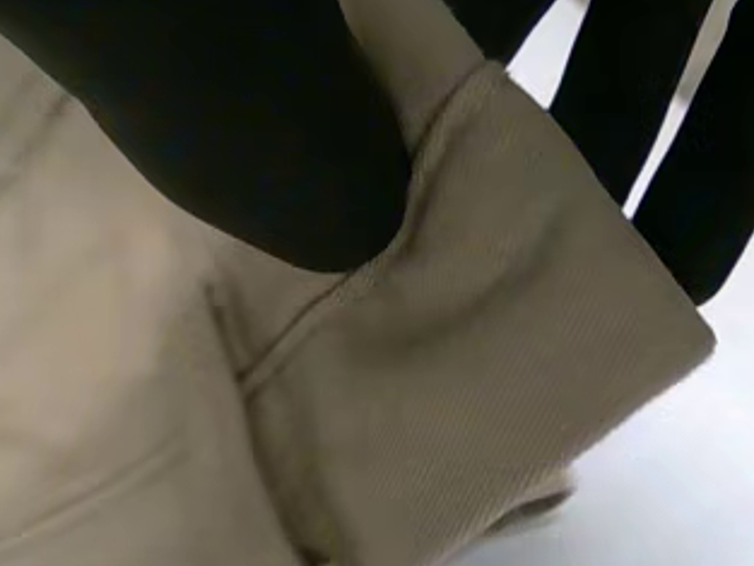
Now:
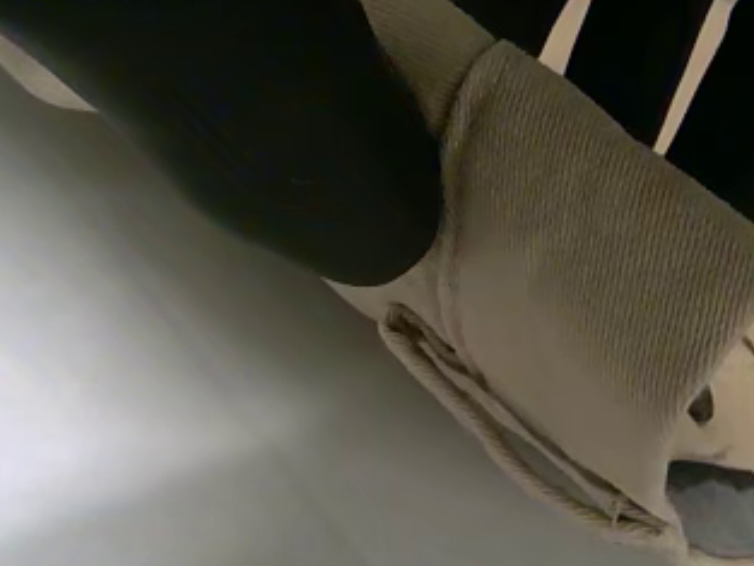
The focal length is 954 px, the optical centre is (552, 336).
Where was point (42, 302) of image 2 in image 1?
out of view
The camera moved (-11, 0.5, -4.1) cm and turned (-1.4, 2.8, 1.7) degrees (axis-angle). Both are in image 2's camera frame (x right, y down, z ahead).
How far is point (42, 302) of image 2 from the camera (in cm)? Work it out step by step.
Match in image 1: out of view, so can't triangulate
Depth: about 19.6 cm
